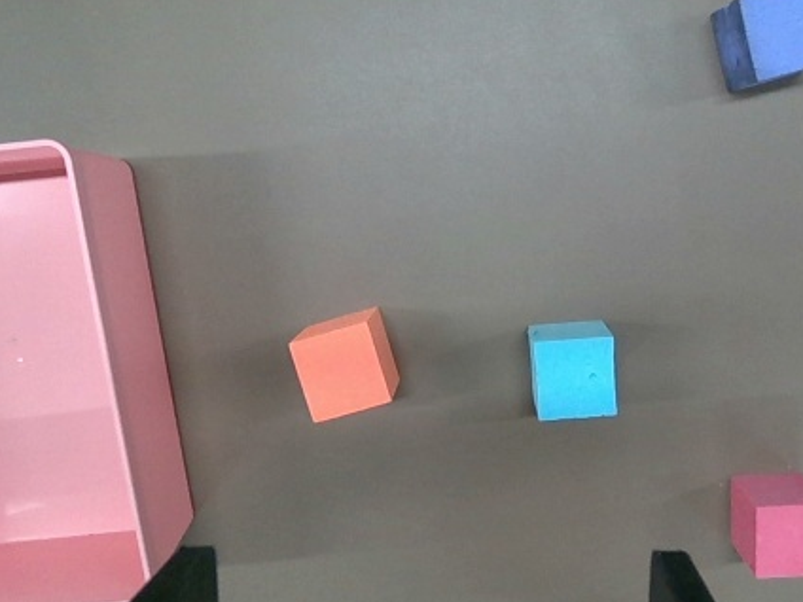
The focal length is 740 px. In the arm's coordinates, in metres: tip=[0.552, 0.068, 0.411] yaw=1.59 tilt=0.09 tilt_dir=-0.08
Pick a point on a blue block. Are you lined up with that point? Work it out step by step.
Blue block: pixel (572, 353)
Where the gripper would land: (474, 275)
Offset right in the picture ~ 0.069 m
Offset up in the picture ~ -0.047 m
Picture right, in the arm's axes = (cos(yaw), sin(yaw)) = (cos(1.59), sin(1.59)) = (-0.019, 1.000)
Picture up, in the arm's axes = (-sin(yaw), cos(yaw)) = (-1.000, -0.019)
Move = offset right * picture right + offset up * picture up = 0.069 * (-0.019, 1.000) + (-0.047) * (-1.000, -0.019) = (0.046, 0.070) m
Target = tip + move = (0.552, 0.068) + (0.046, 0.070) = (0.598, 0.138) m
Distance to move = sqrt(0.046**2 + 0.070**2) = 0.084 m
Lined up (within 0.02 m)? 0.084 >= 0.02, so no
